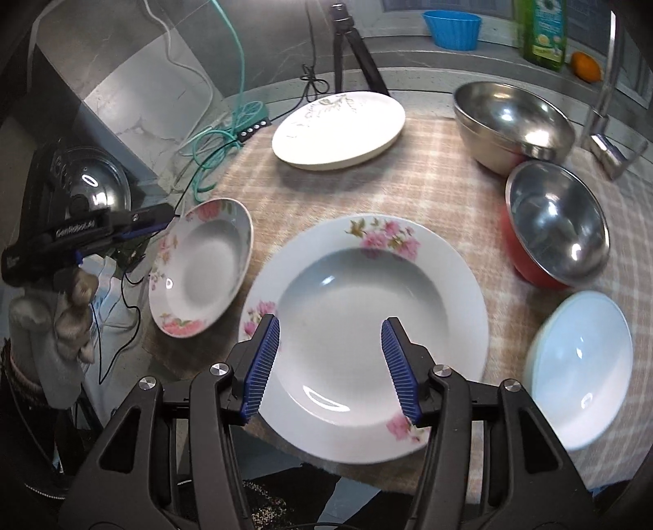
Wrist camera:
Along the optical axis, the spot at (x=238, y=224) lies beyond the spot at (x=409, y=301) by 0.09 m.
The z-distance from the camera to the spot at (x=423, y=158) is 0.26 m.
Checking the spot at (x=433, y=186) against the spot at (x=132, y=172), the one with less depth is the spot at (x=433, y=186).
From the spot at (x=132, y=172) to the spot at (x=159, y=176) it is 0.11 m.
From the viewpoint of this photo, the spot at (x=392, y=123) is 0.28 m away.
The depth of the spot at (x=159, y=176) is 0.46 m.
